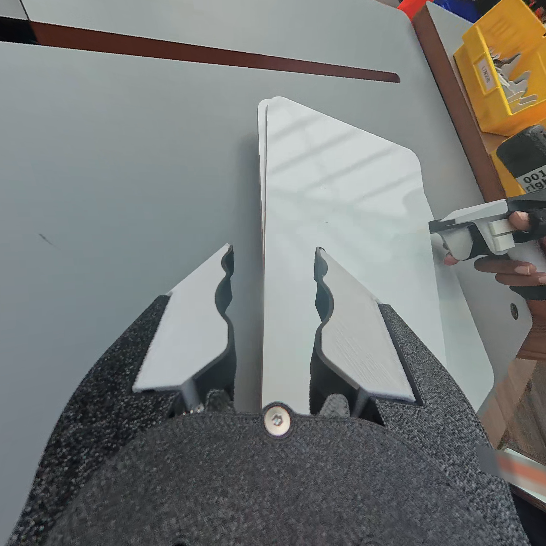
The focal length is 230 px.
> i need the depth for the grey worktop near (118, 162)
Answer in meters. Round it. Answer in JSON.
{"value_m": 0.19}
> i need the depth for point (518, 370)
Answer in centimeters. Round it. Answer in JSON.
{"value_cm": 205}
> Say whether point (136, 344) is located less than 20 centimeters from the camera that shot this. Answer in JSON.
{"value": true}
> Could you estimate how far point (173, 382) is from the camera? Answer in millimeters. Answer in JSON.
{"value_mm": 63}
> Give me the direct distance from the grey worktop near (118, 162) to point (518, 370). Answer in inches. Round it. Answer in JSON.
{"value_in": 123}
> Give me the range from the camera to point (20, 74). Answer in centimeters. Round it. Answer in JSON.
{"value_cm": 17}
